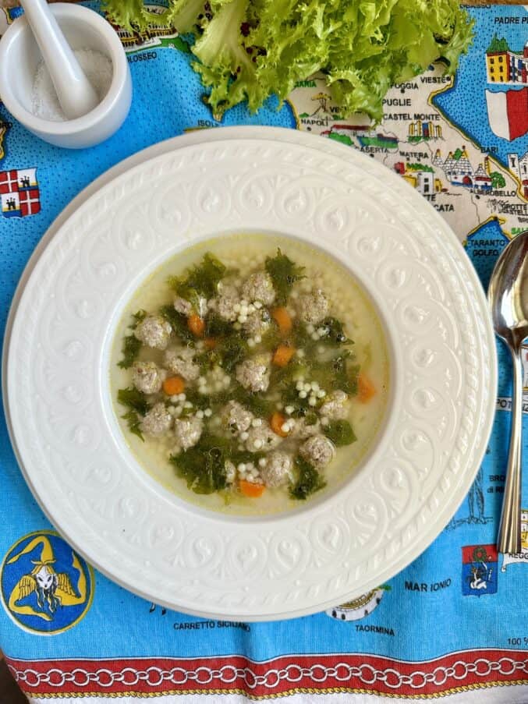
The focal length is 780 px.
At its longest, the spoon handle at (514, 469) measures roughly 112 mm.
